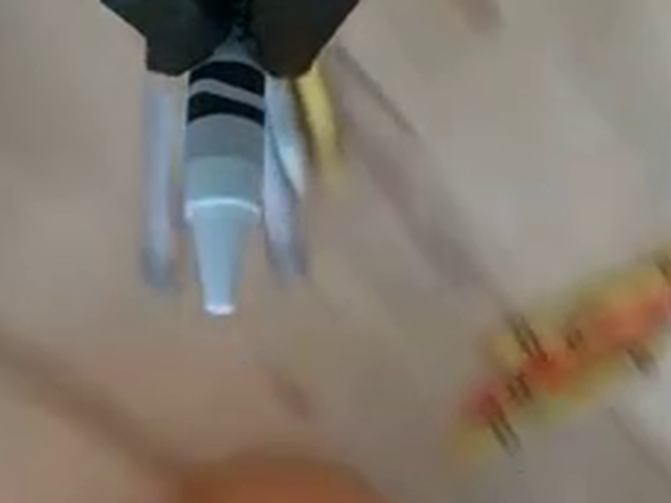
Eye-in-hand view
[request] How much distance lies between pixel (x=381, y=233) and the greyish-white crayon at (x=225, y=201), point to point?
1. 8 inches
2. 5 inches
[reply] 1
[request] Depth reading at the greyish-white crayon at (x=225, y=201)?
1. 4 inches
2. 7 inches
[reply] 1
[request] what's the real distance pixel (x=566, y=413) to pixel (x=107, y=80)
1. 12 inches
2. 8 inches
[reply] 2
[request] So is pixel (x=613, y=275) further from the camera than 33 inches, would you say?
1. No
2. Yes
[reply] 1
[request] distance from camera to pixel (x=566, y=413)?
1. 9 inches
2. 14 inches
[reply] 2
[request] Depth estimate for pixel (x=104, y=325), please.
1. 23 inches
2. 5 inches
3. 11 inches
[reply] 3
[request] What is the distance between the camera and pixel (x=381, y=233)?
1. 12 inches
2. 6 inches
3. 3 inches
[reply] 1
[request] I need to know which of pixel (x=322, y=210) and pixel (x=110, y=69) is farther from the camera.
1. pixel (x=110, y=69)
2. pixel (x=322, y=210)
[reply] 2
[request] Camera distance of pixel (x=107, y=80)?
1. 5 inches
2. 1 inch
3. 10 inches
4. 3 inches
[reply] 3
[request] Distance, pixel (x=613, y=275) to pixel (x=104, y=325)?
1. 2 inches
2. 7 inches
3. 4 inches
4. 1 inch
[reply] 2
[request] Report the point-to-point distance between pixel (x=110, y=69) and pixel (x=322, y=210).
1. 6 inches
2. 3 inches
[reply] 2
